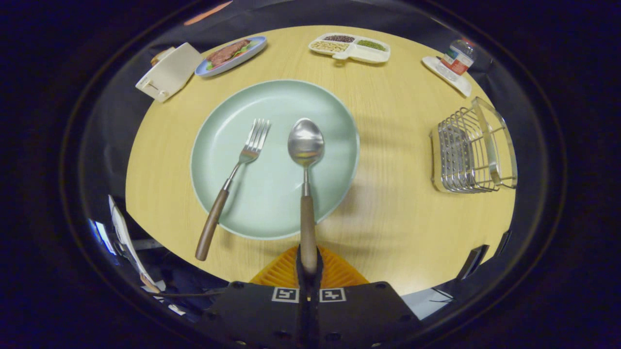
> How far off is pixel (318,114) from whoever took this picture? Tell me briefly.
Pixel (318,114) lies at roughly 0.171 m from the camera.
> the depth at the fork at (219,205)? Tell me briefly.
Relative to the camera, the fork at (219,205) sits at a depth of 0.139 m.
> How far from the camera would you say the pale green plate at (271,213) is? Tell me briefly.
The range from the camera to the pale green plate at (271,213) is 0.161 m.
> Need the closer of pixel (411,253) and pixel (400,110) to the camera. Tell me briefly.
Pixel (411,253) and pixel (400,110) differ in depth, and the closer of them is pixel (411,253).
